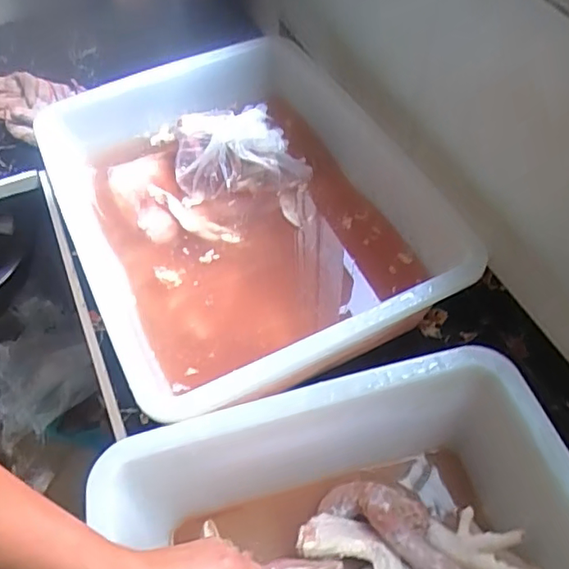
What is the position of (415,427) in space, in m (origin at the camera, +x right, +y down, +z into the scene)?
(0.120, 0.131, 0.515)

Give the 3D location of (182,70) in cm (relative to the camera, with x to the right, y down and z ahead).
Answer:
(-13.0, -27.3, 72.0)

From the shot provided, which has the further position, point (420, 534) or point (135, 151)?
point (135, 151)

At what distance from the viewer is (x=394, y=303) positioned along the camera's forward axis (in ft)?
1.782

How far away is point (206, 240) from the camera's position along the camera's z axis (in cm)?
70.8

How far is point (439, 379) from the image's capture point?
1.625 ft

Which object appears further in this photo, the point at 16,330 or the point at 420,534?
the point at 16,330

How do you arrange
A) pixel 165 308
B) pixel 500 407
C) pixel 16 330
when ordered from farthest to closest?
pixel 16 330, pixel 165 308, pixel 500 407

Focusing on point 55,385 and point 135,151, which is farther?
point 55,385

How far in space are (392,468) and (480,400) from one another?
4.13 inches

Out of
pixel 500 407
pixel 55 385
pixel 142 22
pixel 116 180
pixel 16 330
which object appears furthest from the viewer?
pixel 16 330

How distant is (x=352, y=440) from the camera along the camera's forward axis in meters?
0.523

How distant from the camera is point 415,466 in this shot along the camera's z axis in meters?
0.524

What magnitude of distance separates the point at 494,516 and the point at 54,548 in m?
0.374

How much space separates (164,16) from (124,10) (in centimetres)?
6.0

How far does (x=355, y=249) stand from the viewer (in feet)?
2.231

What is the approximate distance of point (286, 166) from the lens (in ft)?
2.338

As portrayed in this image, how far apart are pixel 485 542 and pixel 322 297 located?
29.8 cm

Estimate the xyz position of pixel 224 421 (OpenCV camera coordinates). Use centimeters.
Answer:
(-5.4, 12.3, 50.7)

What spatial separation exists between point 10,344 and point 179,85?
65.2 cm

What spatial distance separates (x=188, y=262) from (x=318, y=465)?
295mm

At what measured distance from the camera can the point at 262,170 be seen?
27.83 inches

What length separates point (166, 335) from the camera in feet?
2.101
